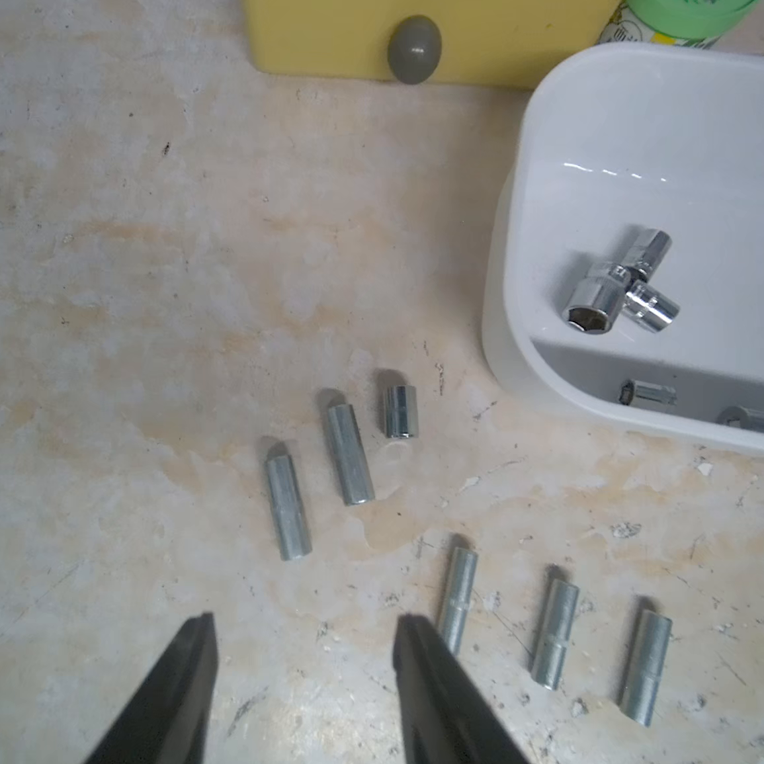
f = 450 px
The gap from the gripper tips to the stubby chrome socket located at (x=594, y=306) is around 21.0 cm.
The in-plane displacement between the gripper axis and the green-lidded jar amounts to 17.9 cm right and 14.2 cm up.
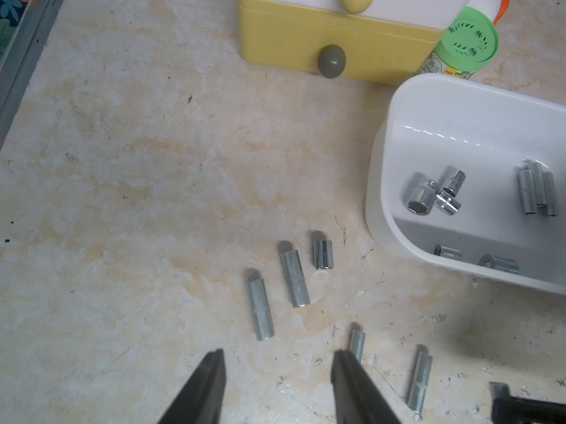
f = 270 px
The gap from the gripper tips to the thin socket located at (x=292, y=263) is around 15.3 cm.
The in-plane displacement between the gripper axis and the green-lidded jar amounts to 18.7 cm right and 10.3 cm up.
